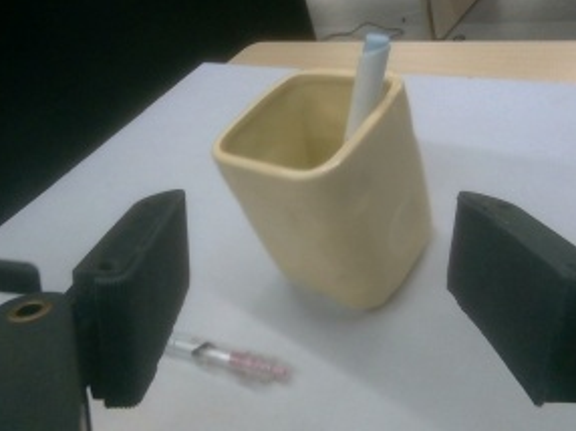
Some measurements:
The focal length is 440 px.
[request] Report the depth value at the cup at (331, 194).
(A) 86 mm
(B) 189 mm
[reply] B
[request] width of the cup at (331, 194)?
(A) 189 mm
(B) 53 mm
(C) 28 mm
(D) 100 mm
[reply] D
